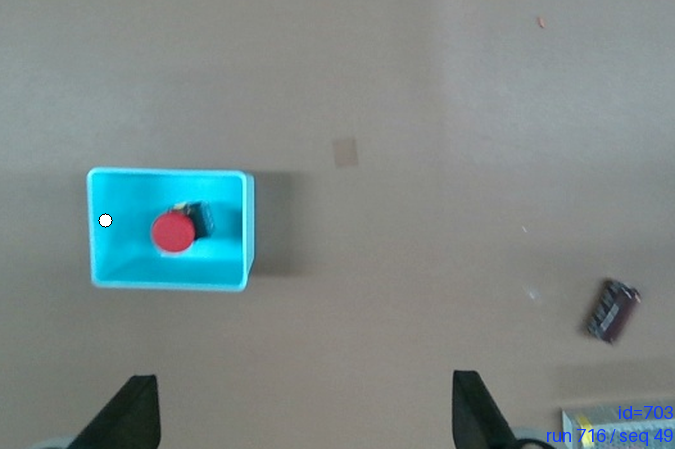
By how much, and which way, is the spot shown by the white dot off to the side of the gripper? Left: 0.212 m.
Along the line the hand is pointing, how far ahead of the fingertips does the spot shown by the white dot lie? Around 0.307 m.
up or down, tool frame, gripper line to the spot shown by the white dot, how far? Up: 0.013 m.
